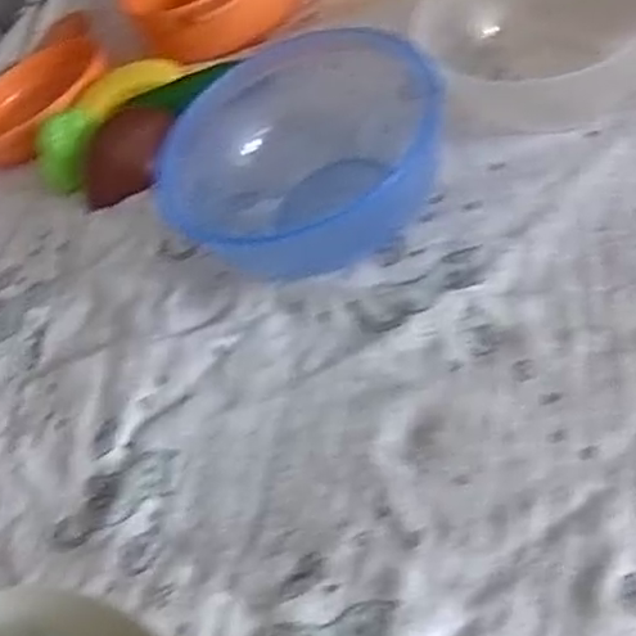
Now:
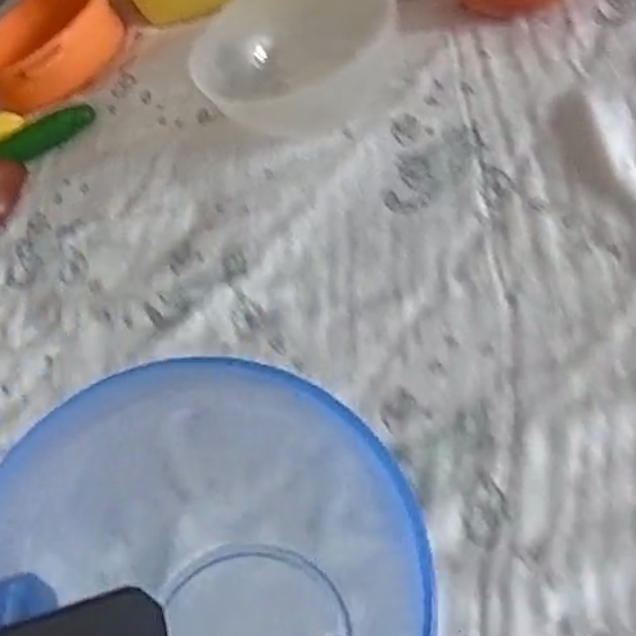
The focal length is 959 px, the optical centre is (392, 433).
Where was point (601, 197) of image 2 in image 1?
out of view
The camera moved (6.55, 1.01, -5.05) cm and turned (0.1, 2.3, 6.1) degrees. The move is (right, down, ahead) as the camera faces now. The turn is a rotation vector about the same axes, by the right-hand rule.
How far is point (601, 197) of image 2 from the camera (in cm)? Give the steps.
Same point in image 1: out of view, so can't triangulate
Estimated depth ~ 32.1 cm
